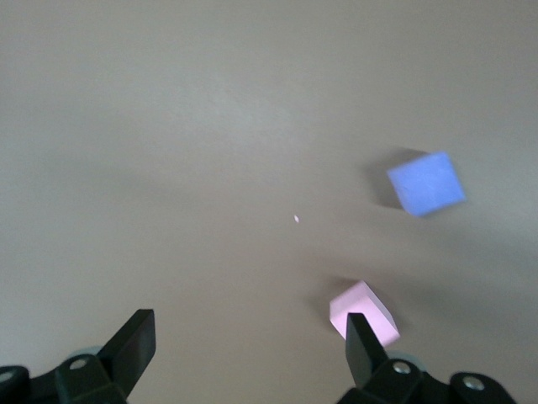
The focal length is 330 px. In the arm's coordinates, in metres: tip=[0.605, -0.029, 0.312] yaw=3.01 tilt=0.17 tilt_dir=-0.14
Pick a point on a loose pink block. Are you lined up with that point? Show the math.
Loose pink block: pixel (375, 316)
Spot straight below the gripper: (302, 229)
Gap right in the picture ≈ 0.096 m
Gap up in the picture ≈ -0.101 m
Picture right, in the arm's axes = (cos(yaw), sin(yaw)) = (cos(3.01), sin(3.01)) = (-0.991, 0.131)
Picture up, in the arm's axes = (-sin(yaw), cos(yaw)) = (-0.131, -0.991)
Move = gap right × picture right + gap up × picture up = 0.096 × (-0.991, 0.131) + (-0.101) × (-0.131, -0.991) = (-0.082, 0.113) m
Target = tip + move = (0.605, -0.029) + (-0.082, 0.113) = (0.523, 0.084) m
Distance to move = √((-0.082)² + 0.113²) = 0.140 m
Lined up (within 0.02 m)? 0.140 ≥ 0.02, so no
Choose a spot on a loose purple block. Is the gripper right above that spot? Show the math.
Loose purple block: pixel (426, 182)
Spot straight below the gripper: (302, 229)
Gap right in the picture ≈ 0.150 m
Gap up in the picture ≈ 0.067 m
Picture right, in the arm's axes = (cos(yaw), sin(yaw)) = (cos(3.01), sin(3.01)) = (-0.991, 0.131)
Picture up, in the arm's axes = (-sin(yaw), cos(yaw)) = (-0.131, -0.991)
Move = gap right × picture right + gap up × picture up = 0.150 × (-0.991, 0.131) + 0.067 × (-0.131, -0.991) = (-0.157, -0.047) m
Target = tip + move = (0.605, -0.029) + (-0.157, -0.047) = (0.448, -0.076) m
Distance to move = √((-0.157)² + (-0.047)²) = 0.164 m
Lined up (within 0.02 m)? 0.164 ≥ 0.02, so no
